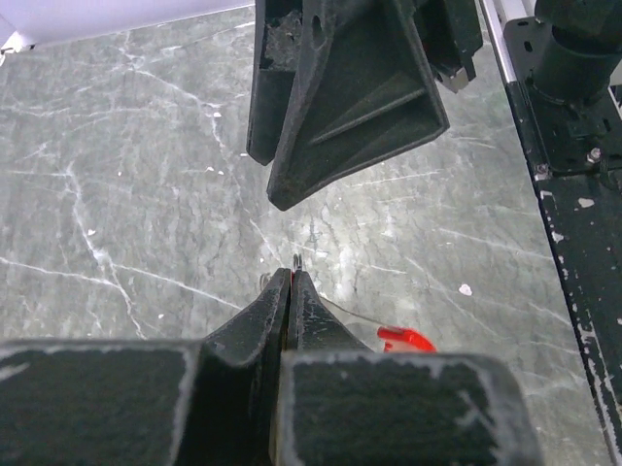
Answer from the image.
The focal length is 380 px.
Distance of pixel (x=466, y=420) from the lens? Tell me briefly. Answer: Maybe 3.1 cm.
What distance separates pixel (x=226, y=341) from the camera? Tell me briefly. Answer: About 8.1 cm.
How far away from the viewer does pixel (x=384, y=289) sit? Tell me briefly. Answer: I'd estimate 32.5 cm.
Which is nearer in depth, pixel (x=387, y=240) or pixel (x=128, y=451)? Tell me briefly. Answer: The closer one is pixel (x=128, y=451).
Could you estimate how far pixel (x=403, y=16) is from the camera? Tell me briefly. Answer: It's roughly 11.4 cm from the lens.
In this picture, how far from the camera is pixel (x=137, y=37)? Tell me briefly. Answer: That's 55.3 cm.
